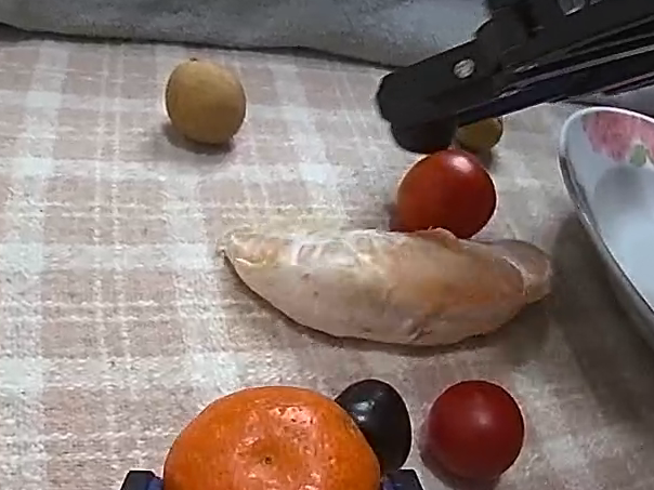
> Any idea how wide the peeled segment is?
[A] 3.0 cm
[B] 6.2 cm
[A] 3.0 cm
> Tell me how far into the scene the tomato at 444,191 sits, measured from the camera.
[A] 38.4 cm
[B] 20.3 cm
[B] 20.3 cm
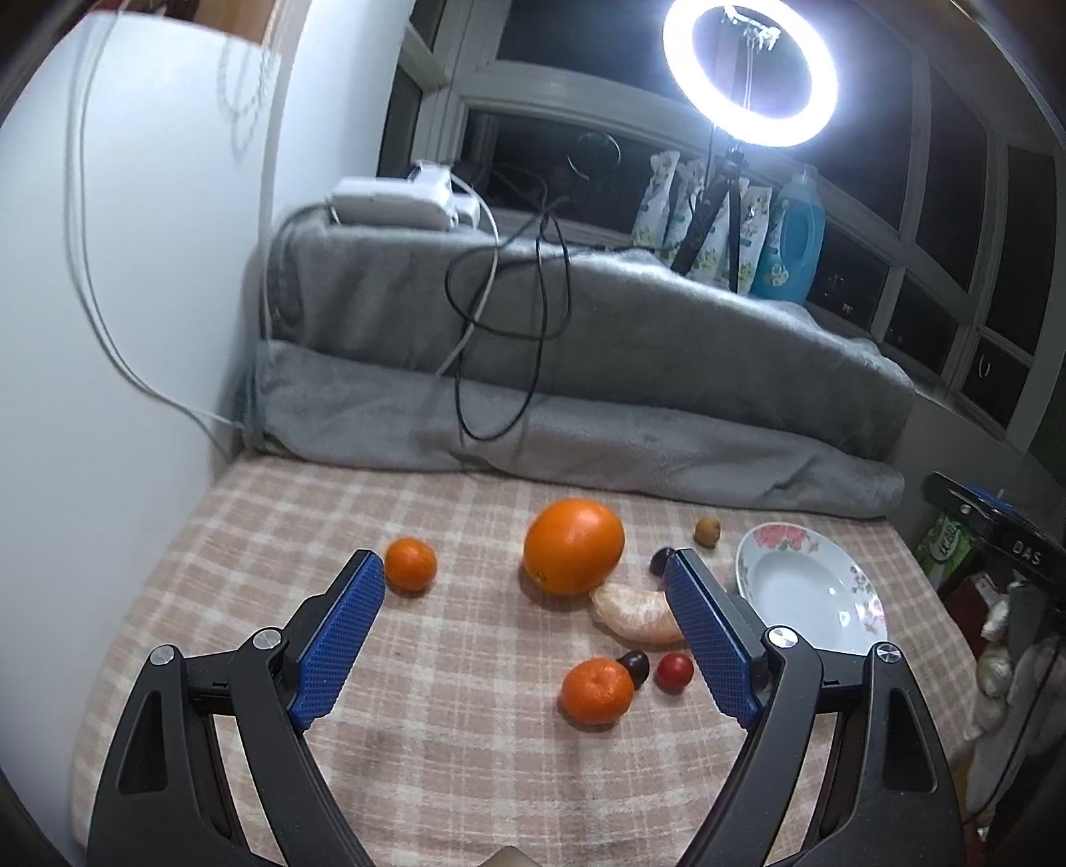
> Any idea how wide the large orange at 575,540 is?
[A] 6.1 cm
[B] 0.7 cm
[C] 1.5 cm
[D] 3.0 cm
[A] 6.1 cm
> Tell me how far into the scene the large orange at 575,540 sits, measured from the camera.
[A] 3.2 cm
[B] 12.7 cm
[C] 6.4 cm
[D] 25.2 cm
[D] 25.2 cm
